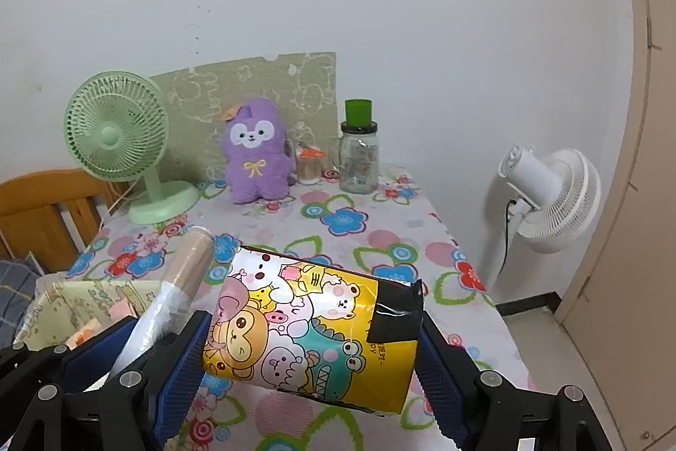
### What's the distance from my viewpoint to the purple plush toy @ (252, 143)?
about 59.3 cm

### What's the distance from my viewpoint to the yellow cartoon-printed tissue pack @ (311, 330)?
about 9.7 cm

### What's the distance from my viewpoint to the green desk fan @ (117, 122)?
about 42.9 cm

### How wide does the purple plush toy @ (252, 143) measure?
about 12.4 cm

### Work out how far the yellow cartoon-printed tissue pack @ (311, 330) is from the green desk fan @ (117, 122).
about 51.5 cm

